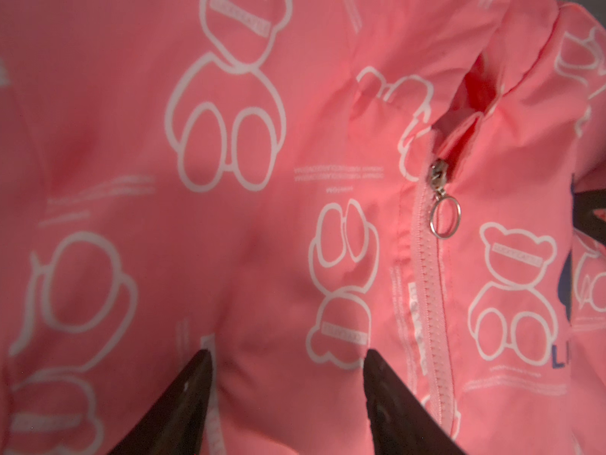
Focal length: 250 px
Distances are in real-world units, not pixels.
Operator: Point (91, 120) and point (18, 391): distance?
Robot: 3 inches
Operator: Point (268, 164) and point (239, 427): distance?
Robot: 4 inches
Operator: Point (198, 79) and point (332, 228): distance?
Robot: 3 inches
